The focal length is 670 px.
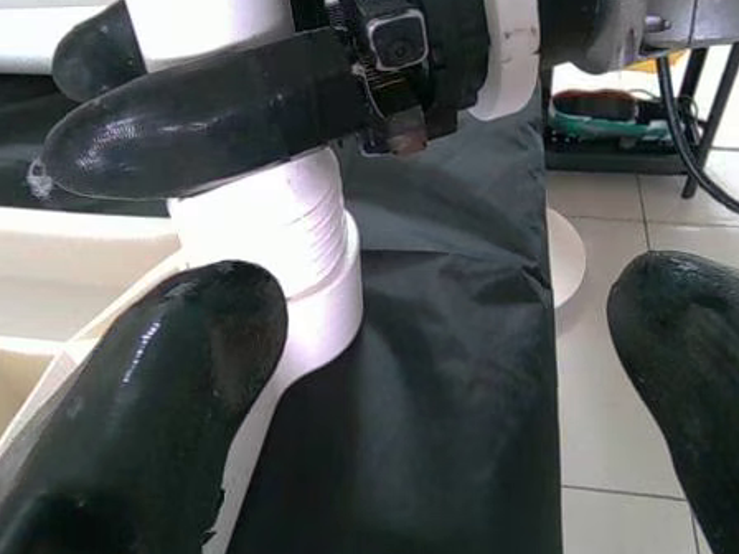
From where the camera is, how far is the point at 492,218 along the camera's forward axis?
12.12 inches

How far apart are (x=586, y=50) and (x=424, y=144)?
0.160ft

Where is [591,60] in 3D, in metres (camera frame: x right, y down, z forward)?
(0.056, -0.055, 0.167)

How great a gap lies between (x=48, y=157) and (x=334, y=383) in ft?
0.450

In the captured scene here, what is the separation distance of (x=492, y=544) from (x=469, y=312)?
9.6 cm

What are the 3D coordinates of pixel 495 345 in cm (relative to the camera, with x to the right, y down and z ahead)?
(4.8, 2.6, 25.3)

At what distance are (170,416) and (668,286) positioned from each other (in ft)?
0.206

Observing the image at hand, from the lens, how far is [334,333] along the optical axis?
24.7cm

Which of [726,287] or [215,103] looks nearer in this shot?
[726,287]

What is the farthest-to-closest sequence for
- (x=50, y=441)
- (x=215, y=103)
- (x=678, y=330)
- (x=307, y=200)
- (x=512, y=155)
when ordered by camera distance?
(x=512, y=155) > (x=307, y=200) > (x=215, y=103) > (x=678, y=330) > (x=50, y=441)

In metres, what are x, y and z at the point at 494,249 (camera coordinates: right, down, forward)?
(0.055, -0.012, 0.294)

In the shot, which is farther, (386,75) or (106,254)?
(106,254)

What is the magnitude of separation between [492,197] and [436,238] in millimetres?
38

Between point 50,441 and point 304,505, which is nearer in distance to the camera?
point 50,441

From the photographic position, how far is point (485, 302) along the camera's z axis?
10.67 inches

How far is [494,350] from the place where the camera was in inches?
9.90

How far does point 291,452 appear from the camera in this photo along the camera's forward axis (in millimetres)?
227

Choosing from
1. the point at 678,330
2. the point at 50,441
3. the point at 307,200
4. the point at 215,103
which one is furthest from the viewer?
the point at 307,200

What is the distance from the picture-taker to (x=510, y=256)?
290 mm

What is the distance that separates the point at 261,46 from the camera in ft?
0.449

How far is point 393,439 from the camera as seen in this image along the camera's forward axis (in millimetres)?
226

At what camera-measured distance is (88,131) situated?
0.435 feet

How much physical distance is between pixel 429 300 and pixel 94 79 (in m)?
0.153
